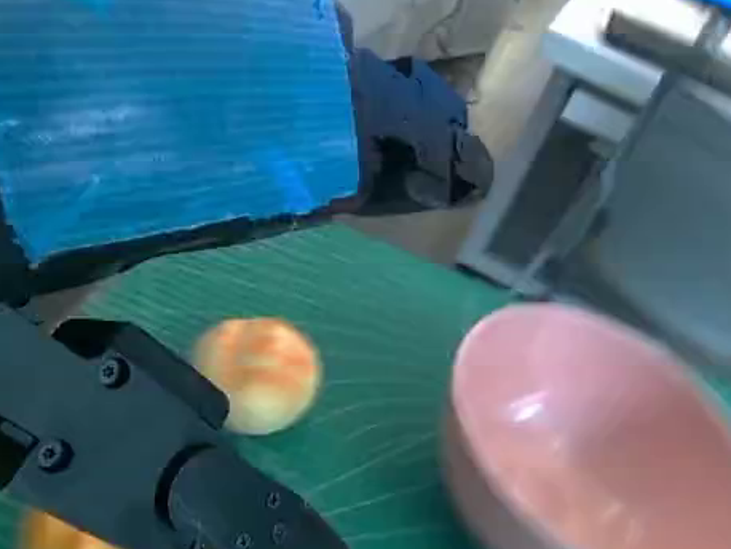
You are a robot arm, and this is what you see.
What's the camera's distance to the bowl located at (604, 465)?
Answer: 42 centimeters
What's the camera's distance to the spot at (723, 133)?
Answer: 94 centimeters
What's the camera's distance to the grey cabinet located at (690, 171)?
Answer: 99 centimeters
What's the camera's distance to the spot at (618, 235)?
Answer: 113 centimeters
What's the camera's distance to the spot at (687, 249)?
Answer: 106 centimeters
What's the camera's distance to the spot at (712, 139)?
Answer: 95 centimeters
